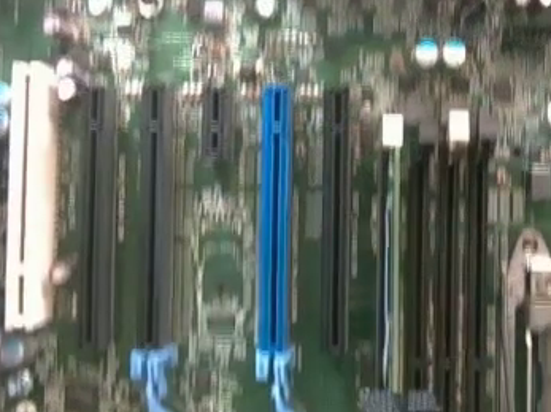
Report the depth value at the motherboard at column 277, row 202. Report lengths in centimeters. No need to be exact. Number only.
21

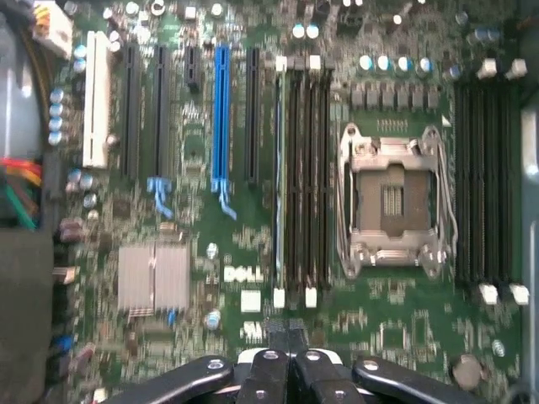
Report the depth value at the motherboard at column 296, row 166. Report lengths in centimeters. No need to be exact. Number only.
22

